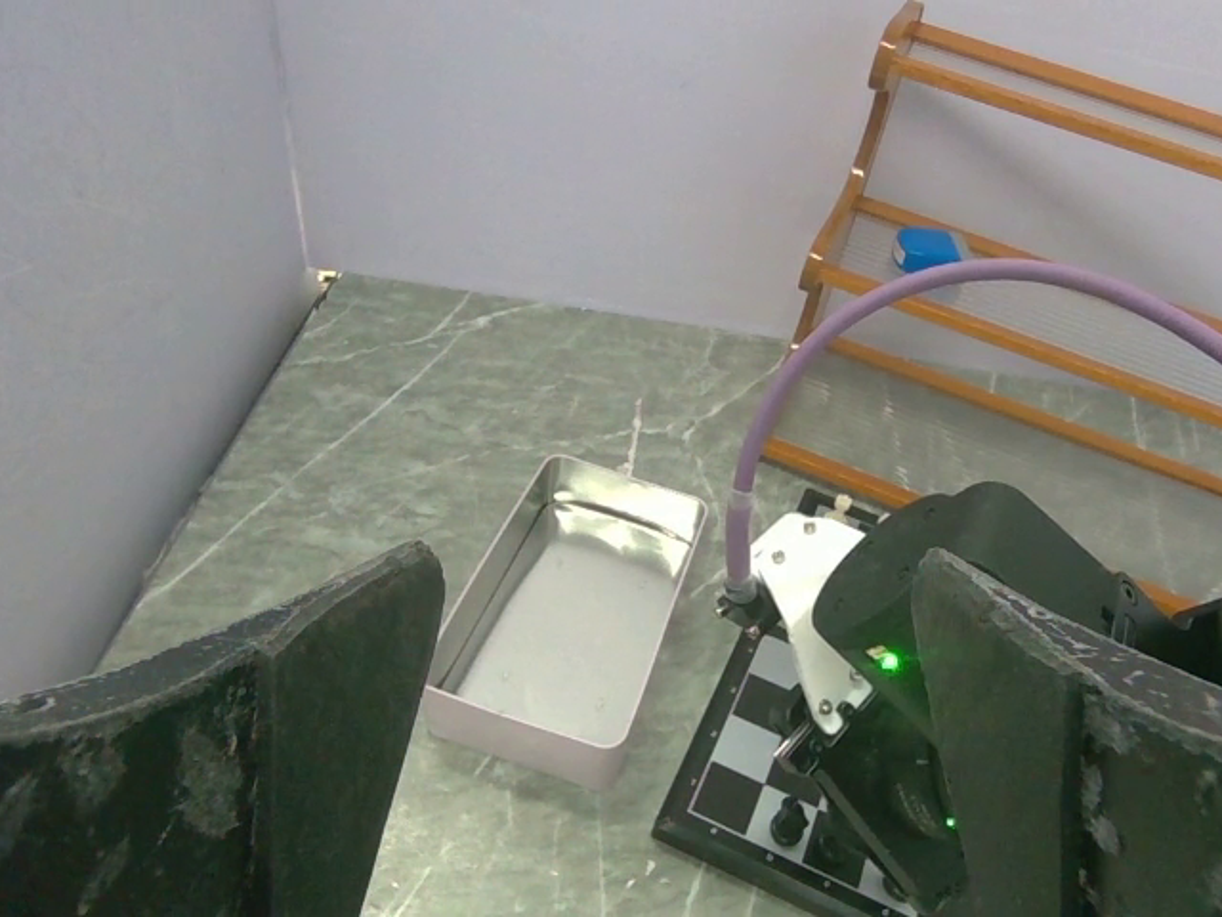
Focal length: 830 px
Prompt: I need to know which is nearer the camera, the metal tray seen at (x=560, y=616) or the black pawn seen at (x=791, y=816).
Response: The black pawn.

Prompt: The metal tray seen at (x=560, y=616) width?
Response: 12.4 cm.

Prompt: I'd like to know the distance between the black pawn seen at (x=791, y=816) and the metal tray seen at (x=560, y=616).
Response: 18.8 cm.

